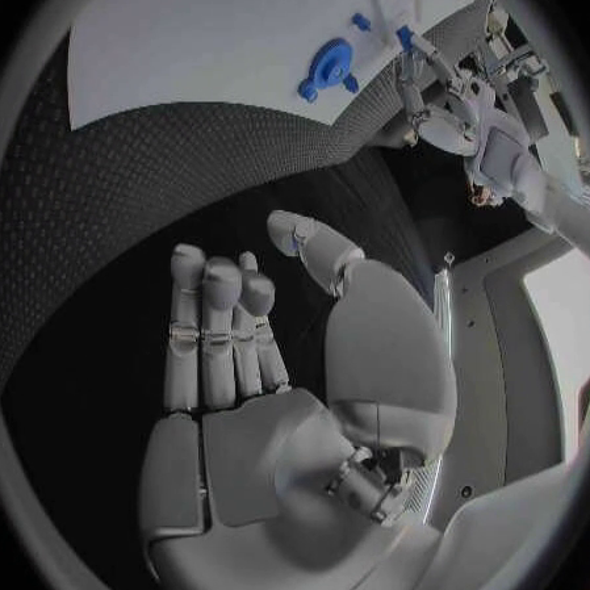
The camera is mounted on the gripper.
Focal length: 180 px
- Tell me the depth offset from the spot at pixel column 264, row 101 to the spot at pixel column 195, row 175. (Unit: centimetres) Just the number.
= 3.3
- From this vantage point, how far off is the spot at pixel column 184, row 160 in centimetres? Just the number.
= 15.3
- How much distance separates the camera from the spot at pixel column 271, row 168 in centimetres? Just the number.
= 31.9
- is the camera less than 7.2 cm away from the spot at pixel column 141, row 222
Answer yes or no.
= No
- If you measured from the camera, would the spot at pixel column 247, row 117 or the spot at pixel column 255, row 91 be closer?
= spot at pixel column 255, row 91
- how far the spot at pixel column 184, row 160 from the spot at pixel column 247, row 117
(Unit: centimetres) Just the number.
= 8.4
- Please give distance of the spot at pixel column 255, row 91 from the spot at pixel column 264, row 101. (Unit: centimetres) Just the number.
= 2.3
